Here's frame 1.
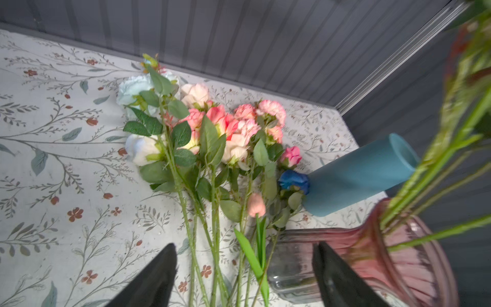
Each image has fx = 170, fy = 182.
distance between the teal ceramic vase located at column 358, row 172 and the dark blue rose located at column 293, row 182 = 11.6cm
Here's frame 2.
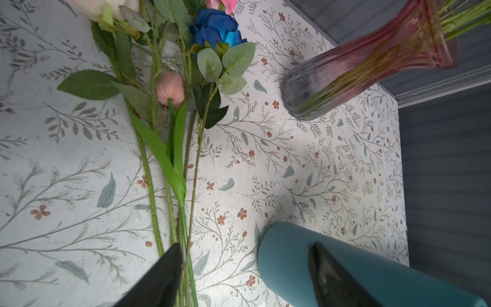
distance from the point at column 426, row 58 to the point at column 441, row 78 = 64.4cm
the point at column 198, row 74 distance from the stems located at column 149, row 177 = 14.6cm
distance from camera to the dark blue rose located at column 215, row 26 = 20.8cm
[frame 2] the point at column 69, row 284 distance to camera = 16.7cm
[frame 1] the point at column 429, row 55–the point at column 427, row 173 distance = 68.6cm
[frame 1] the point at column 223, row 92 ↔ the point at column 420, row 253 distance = 47.4cm
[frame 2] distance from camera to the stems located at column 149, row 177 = 20.6cm
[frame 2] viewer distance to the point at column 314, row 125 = 39.0cm
